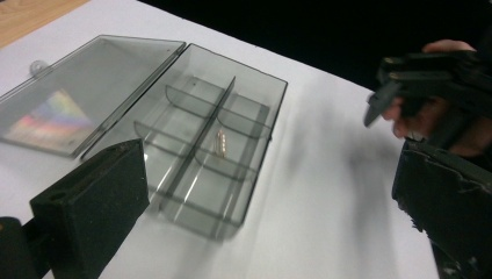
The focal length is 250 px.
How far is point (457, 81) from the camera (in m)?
0.205
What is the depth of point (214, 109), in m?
0.273
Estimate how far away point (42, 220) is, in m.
0.057
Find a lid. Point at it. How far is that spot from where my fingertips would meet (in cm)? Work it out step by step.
Where the fingertips would meet: at (267, 156), depth ≈ 11.4 cm
Lid: at (76, 92), depth ≈ 26.4 cm
Forward = object depth - fingertip depth = 26.4 - 11.4 = 15.0 cm
Right of the fingertips ≈ -18.9 cm
Down from the fingertips ≈ -5.7 cm
Straight-line distance = √(forward² + right² + down²) = √(15.0² + (-18.9)² + (-5.7)²) = 24.8 cm
